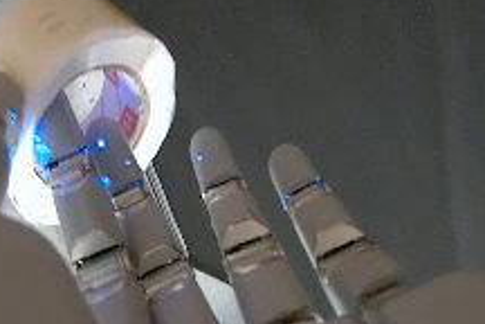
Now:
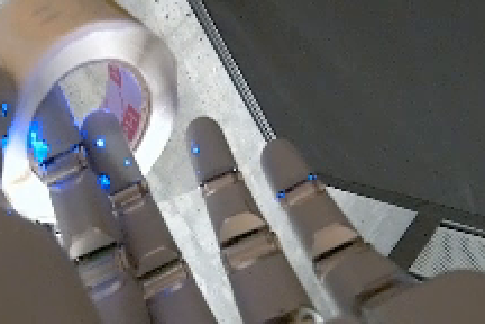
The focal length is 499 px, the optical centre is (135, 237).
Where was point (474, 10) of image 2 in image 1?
[340, 154]
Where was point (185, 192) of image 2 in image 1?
hidden
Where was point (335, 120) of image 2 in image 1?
hidden
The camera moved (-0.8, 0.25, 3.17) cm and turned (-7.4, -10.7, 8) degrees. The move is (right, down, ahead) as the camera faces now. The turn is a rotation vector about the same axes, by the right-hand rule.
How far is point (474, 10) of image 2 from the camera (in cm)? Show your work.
Match in image 1: (340, 154)
Lens distortion: small, but non-square pixels can throw off triangulation
Depth ≈ 53.9 cm
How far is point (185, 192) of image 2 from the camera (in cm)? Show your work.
Match in image 1: hidden, so can't triangulate
Depth ≈ 108.7 cm
